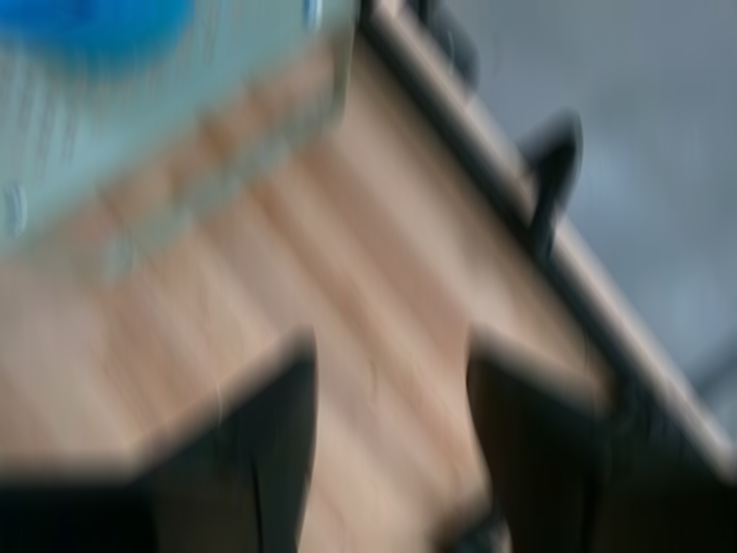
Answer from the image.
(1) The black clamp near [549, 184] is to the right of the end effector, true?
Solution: Yes.
